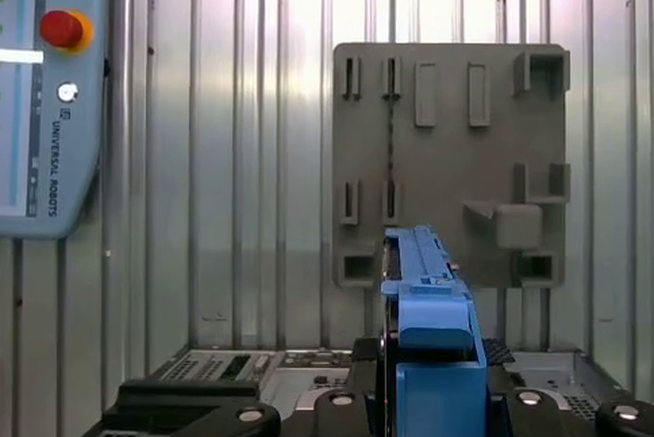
camera depth of the holder plate: 47.8 cm.
the holder plate width across: 20.3 cm.
viewer distance to the teach pendant: 45.0 cm.
